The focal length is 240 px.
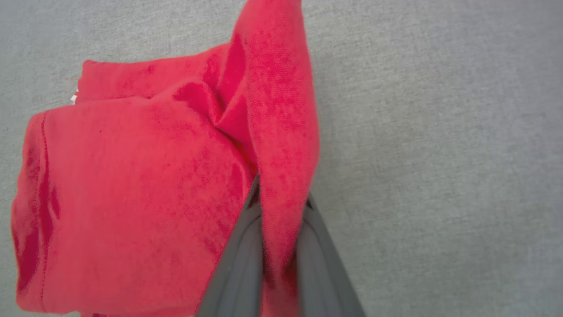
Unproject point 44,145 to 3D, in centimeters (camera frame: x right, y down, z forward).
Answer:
(-16.4, -0.9, 15.2)

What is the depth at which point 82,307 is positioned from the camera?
137 millimetres

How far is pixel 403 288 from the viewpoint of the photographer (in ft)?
0.470

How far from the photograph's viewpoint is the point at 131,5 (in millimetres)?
197

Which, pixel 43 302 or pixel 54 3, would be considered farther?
pixel 54 3

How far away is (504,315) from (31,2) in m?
0.496

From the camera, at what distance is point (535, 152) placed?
141 mm

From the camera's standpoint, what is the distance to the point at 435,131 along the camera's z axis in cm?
14.9

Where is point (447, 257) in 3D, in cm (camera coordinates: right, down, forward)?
(10.1, 6.1, 14.2)

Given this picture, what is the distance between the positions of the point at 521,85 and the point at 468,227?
99 mm

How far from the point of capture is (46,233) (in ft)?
0.488

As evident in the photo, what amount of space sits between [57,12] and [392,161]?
13.15 inches

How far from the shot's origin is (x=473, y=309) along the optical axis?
0.137 meters

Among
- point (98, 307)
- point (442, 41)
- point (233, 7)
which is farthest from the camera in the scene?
point (233, 7)

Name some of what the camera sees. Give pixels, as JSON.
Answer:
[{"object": "garment", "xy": [138, 205]}]

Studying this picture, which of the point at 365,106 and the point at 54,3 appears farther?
the point at 54,3

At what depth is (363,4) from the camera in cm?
16.6

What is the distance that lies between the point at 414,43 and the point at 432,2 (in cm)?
3.6
